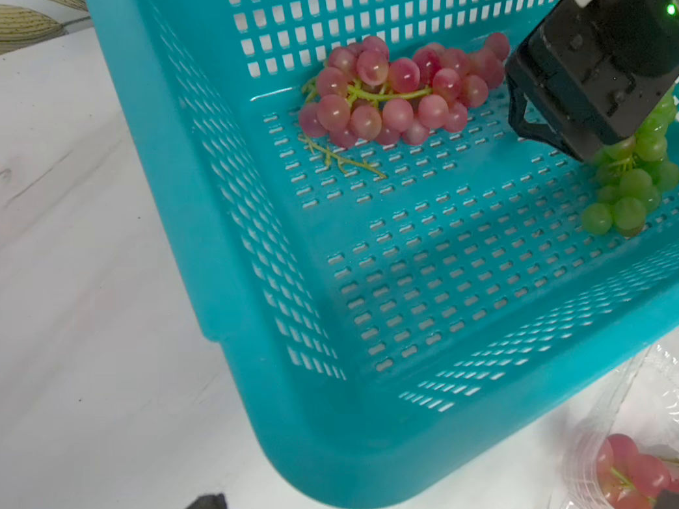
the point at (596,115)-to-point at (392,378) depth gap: 41 mm
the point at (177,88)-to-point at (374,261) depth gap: 74 mm
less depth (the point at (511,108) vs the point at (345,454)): The point at (345,454)
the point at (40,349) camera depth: 244 mm
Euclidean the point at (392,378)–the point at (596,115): 156 mm
